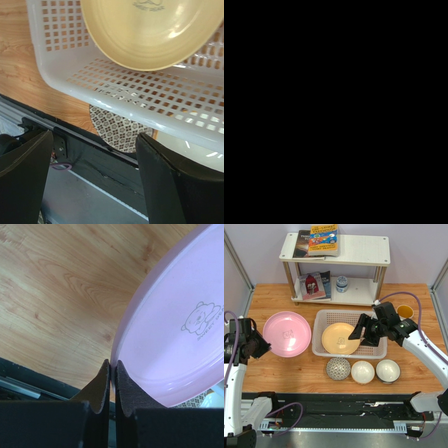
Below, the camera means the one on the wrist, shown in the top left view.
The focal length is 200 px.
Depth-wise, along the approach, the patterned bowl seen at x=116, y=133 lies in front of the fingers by 9.4 centimetres.
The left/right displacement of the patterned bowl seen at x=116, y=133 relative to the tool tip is 3.7 centimetres right.
